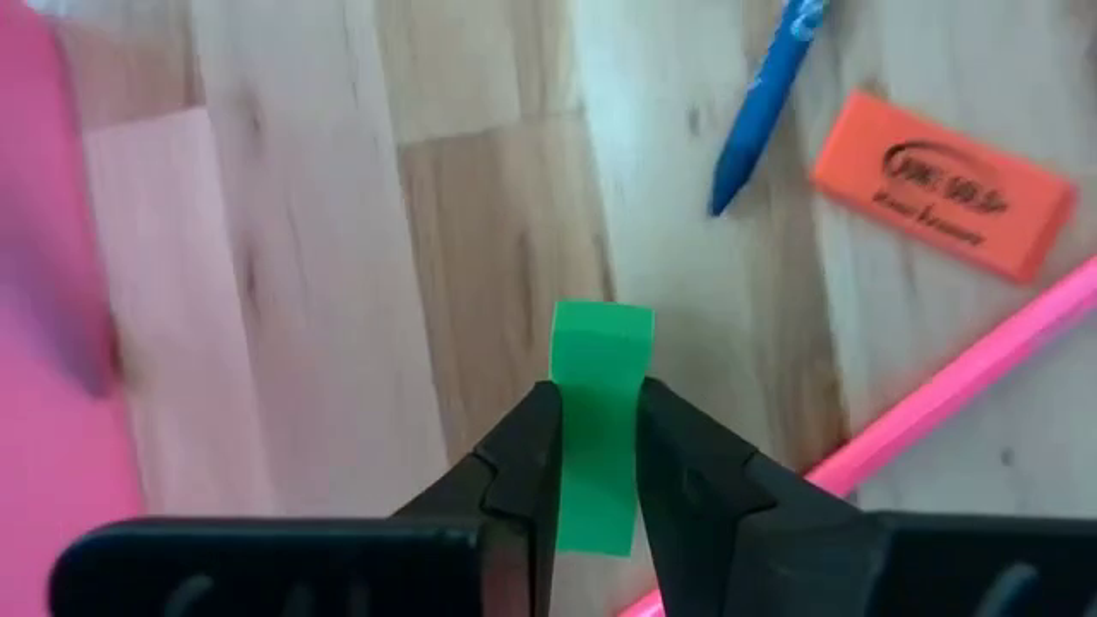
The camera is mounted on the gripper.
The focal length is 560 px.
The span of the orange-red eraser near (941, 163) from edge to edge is 2.1cm.
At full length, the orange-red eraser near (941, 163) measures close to 4.8cm.
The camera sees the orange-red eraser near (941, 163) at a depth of 10.8cm.
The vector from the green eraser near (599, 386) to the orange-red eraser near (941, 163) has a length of 8.1cm.
